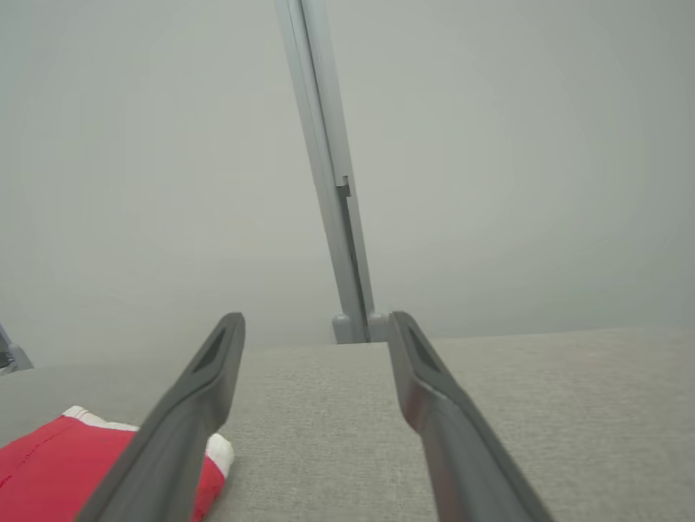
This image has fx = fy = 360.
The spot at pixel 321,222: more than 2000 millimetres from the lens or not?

No.

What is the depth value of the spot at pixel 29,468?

Roughly 191 millimetres.

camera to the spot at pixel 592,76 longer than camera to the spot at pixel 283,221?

No.

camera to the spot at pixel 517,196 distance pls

It's roughly 589 millimetres from the lens.

